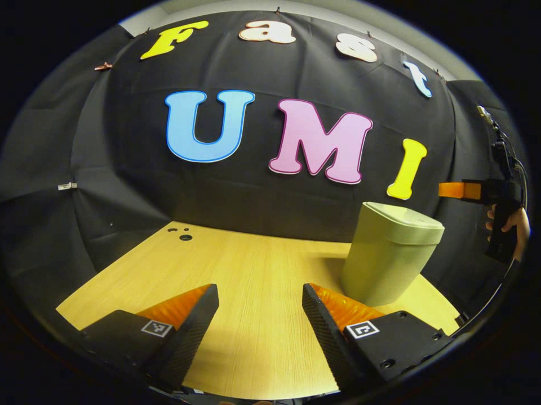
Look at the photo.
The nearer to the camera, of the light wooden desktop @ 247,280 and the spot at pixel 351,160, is the light wooden desktop @ 247,280.
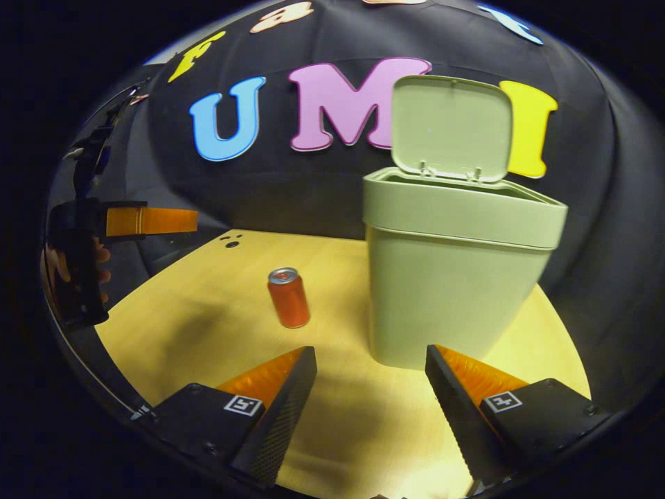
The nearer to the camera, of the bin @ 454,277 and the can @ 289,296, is the bin.
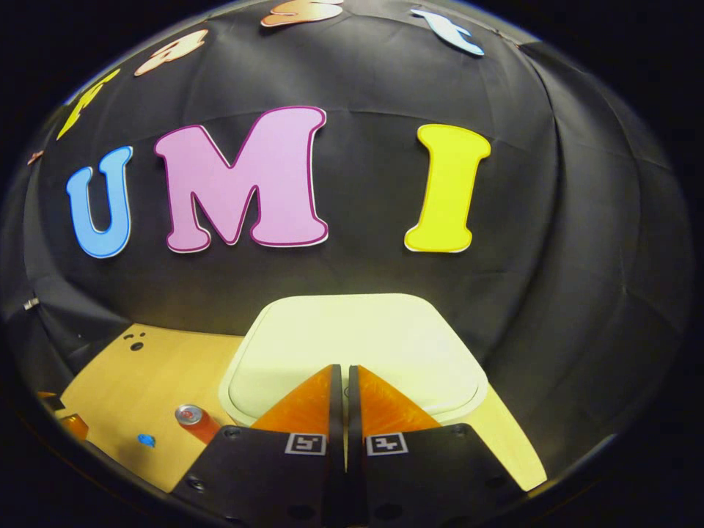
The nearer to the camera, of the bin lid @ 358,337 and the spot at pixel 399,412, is the spot at pixel 399,412.
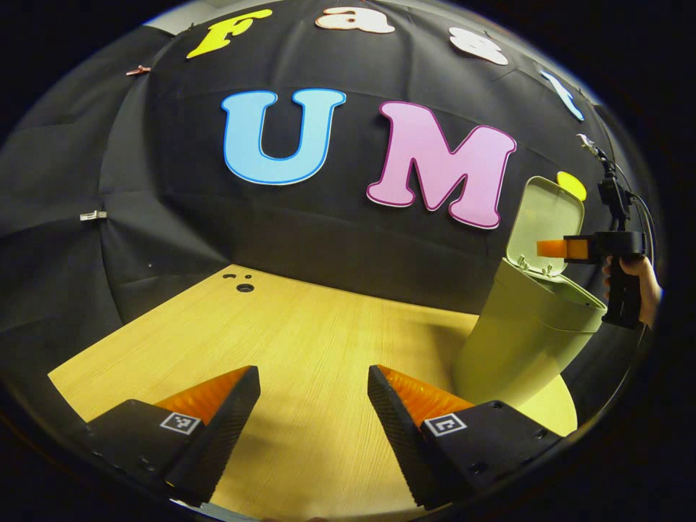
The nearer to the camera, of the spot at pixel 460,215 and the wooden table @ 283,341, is the wooden table @ 283,341.
